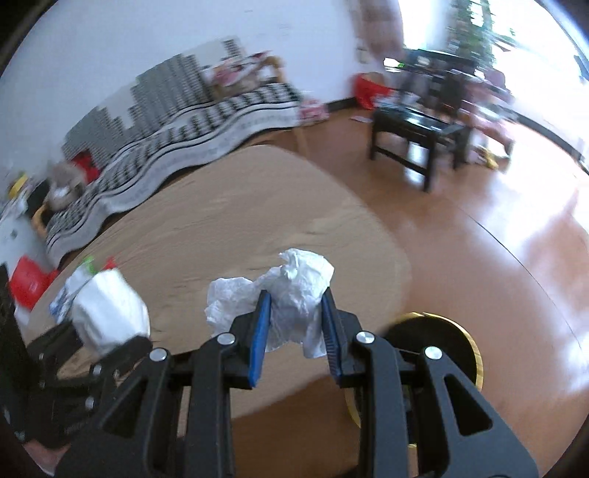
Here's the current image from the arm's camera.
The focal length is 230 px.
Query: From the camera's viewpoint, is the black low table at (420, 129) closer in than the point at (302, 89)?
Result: Yes
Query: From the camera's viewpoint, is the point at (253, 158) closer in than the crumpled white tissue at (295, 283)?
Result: No
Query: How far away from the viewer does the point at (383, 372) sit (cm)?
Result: 6.0 centimeters
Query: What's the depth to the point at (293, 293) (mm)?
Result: 109 millimeters
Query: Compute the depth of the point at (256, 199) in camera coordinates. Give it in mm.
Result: 362 millimeters
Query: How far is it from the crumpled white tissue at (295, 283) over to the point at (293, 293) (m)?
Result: 0.005 meters
